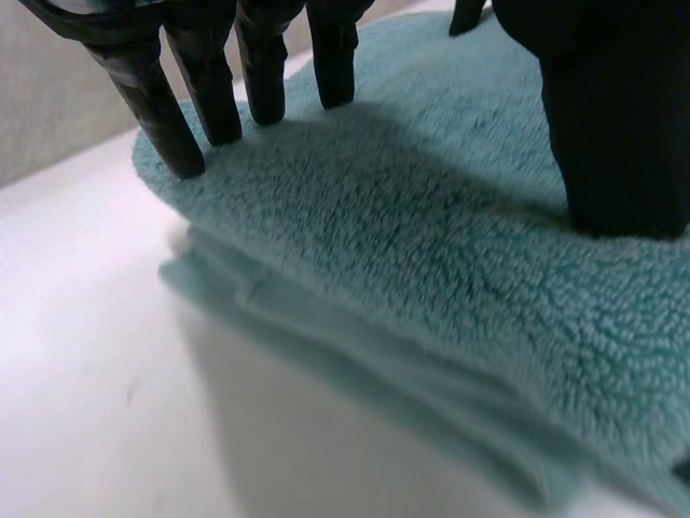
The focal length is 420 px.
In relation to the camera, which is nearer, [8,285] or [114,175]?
[8,285]

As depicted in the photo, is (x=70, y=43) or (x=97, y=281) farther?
(x=70, y=43)

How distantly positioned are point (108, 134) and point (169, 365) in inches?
17.46

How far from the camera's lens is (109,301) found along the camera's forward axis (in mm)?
296

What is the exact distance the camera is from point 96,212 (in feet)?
1.26

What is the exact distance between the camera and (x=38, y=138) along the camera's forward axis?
524 millimetres

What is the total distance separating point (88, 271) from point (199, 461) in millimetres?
194

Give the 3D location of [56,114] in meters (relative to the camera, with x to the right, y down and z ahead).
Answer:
(-0.363, -0.185, 0.525)

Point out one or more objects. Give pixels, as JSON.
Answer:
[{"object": "towel", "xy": [432, 269]}]

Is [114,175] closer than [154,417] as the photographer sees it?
No

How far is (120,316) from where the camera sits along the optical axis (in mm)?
284

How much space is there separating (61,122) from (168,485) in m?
0.52

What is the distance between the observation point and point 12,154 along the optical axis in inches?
20.31

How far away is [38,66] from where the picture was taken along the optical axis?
49.9 cm

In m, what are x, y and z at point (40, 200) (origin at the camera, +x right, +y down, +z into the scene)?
(-0.318, -0.065, 0.436)

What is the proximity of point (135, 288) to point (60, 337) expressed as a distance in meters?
0.05

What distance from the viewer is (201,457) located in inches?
8.20

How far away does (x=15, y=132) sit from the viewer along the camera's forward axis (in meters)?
0.51
